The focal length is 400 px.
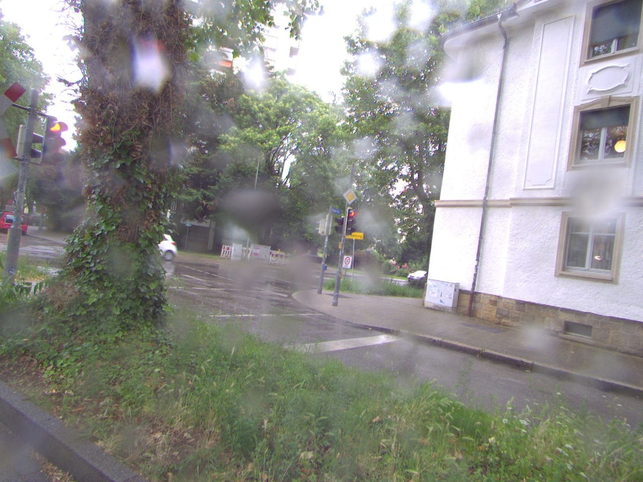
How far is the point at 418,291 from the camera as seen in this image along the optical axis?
2339 centimetres

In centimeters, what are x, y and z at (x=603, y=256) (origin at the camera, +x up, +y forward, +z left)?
(-42, 1079, -794)

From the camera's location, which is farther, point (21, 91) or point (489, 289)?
point (489, 289)

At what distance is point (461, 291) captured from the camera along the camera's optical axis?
534 inches

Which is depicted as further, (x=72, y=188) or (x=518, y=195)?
(x=72, y=188)

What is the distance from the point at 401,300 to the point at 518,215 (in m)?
5.82

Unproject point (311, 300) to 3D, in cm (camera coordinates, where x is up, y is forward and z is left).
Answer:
(-205, 1412, 35)

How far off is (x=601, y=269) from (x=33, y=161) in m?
13.3

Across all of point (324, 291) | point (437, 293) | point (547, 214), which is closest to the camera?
point (547, 214)

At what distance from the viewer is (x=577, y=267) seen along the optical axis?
36.6 feet

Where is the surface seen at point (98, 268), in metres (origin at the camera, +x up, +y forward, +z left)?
(-0.27, 4.22, 2.30)

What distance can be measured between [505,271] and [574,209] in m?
2.63

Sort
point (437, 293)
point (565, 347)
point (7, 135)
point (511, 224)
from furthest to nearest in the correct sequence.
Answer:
point (437, 293)
point (511, 224)
point (565, 347)
point (7, 135)

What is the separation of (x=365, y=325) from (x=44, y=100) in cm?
791

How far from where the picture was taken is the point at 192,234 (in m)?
48.8

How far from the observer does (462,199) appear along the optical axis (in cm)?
1407

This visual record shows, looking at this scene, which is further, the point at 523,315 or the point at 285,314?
the point at 523,315

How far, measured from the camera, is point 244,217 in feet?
124

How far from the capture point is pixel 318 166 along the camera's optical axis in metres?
35.7

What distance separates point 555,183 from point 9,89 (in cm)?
1289

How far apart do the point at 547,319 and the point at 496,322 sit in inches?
64.1

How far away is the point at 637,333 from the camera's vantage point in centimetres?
945

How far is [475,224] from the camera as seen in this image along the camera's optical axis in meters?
13.5
